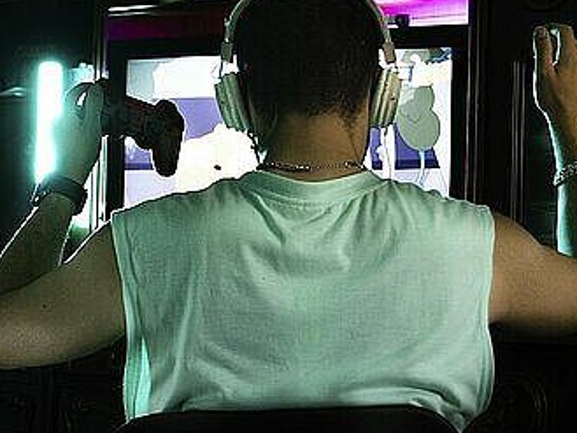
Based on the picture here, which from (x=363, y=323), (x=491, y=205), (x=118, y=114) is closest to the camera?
(x=363, y=323)

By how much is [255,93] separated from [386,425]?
1.32 feet

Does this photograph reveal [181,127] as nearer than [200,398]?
No

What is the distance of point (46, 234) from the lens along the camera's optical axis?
1166 millimetres

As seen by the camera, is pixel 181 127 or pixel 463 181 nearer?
pixel 181 127

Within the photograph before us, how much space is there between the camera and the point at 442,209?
44.4 inches

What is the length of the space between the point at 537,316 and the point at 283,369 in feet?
0.79

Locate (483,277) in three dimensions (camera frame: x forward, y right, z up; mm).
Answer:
(1124, 168, -53)

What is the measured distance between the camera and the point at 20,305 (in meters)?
1.08

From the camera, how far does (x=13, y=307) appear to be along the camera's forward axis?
3.56ft

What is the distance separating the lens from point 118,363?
296 centimetres

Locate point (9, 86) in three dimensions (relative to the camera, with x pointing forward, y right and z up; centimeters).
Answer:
(365, -80, 37)

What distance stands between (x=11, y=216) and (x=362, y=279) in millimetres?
2234

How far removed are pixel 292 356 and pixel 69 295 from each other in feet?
0.65

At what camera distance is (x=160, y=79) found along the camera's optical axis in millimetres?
3029

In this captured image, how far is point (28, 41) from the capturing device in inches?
146

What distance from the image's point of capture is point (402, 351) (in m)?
1.09

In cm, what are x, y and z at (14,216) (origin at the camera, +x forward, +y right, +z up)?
(318, -68, 0)

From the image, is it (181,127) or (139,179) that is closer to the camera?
(181,127)

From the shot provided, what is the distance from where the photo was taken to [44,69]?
10.6 ft

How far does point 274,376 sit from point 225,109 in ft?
1.05

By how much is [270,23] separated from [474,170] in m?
1.48

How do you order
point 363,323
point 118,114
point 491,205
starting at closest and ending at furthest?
point 363,323 → point 118,114 → point 491,205
